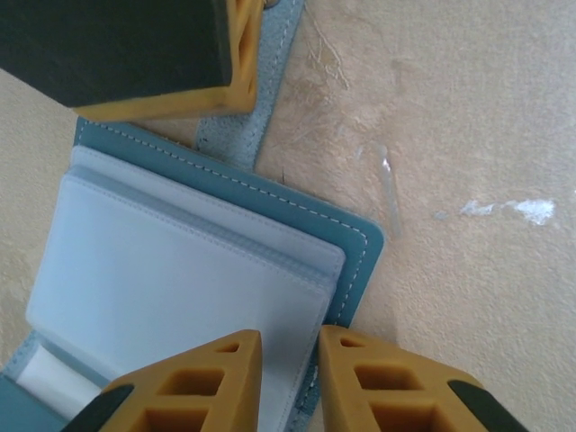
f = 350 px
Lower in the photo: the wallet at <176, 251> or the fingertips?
The fingertips are lower in the photo.

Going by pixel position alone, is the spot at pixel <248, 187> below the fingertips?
No.

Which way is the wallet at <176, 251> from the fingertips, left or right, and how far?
Around 1.3 inches left.

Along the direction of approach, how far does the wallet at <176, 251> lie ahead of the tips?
Roughly 0.7 inches.

